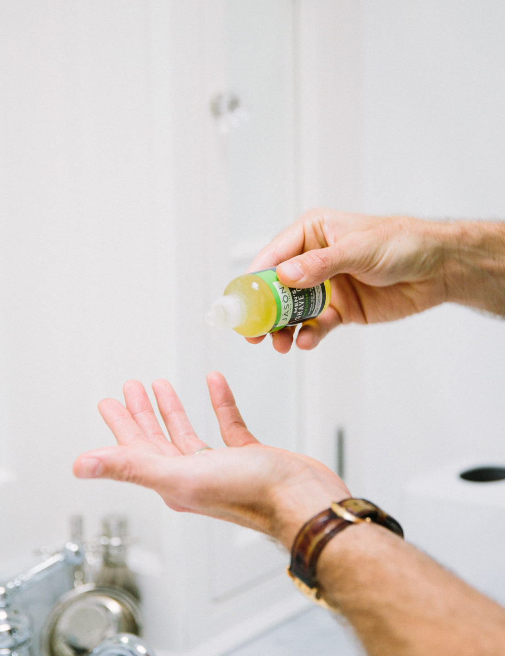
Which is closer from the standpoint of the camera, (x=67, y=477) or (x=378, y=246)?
(x=378, y=246)

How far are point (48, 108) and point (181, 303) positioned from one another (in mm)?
337

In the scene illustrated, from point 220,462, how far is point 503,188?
852mm

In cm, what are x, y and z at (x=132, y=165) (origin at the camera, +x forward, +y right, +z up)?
(113, -17, 23)

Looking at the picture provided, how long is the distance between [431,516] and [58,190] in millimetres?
735

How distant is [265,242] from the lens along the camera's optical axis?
1.31m

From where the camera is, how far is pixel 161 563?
1.16m

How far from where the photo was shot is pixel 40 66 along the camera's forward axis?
113 cm

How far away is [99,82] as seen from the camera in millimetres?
1137

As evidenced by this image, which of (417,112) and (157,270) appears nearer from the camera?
(157,270)

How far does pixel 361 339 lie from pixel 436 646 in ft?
3.28

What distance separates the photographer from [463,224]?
2.93ft

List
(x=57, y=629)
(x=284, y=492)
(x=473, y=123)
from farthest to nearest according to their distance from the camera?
(x=473, y=123) → (x=57, y=629) → (x=284, y=492)

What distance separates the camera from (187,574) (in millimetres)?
1154

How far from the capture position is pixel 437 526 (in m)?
1.19

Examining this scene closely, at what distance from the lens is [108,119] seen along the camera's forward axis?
114cm

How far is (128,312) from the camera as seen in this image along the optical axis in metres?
1.16

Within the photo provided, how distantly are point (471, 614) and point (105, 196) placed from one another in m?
0.82

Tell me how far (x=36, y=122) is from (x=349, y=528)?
800mm

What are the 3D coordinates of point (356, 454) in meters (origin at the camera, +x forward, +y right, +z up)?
(1.51, 0.20, -0.24)

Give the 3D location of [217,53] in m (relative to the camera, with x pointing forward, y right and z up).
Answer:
(1.15, -0.05, 0.39)

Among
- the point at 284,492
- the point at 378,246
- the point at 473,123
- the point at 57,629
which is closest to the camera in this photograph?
the point at 284,492

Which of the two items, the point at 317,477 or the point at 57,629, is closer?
the point at 317,477
